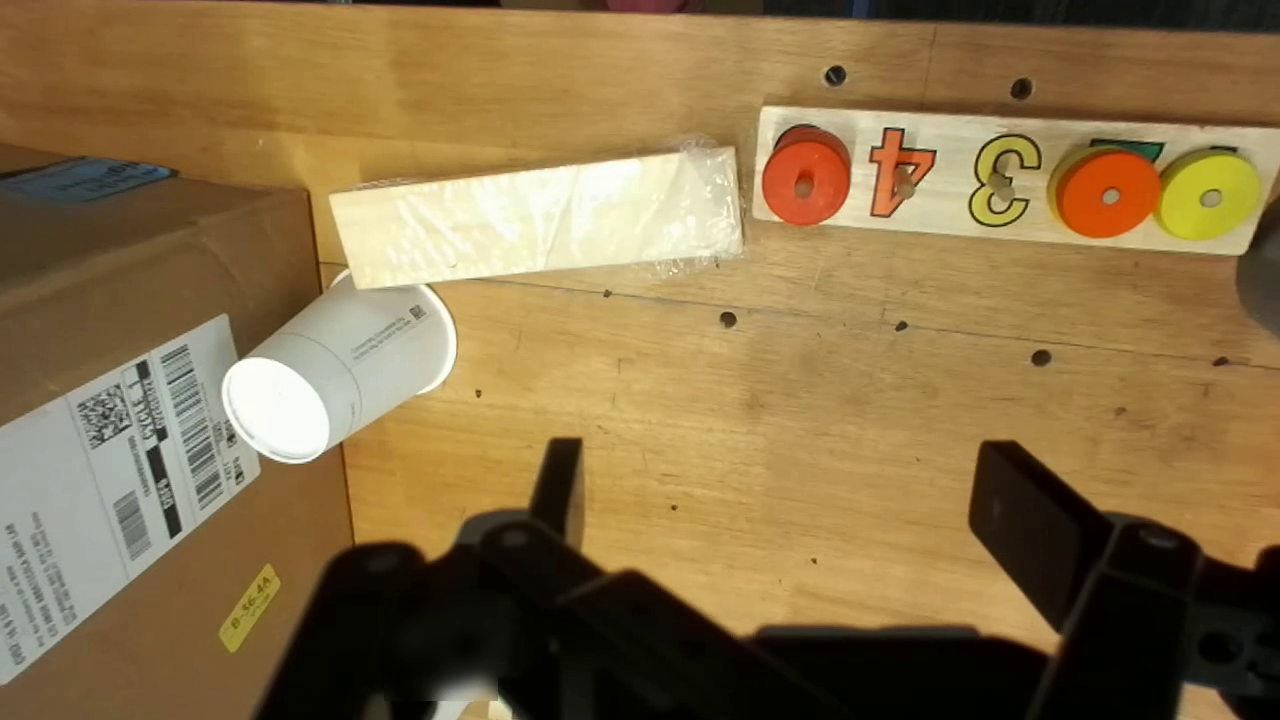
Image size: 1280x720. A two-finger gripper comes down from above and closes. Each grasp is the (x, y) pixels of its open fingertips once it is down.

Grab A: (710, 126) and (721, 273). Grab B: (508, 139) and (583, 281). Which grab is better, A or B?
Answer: B

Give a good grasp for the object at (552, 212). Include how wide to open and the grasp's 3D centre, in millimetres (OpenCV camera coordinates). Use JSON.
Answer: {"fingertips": [[534, 141], [556, 279]], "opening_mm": 75, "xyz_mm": [-52, -81, 394]}

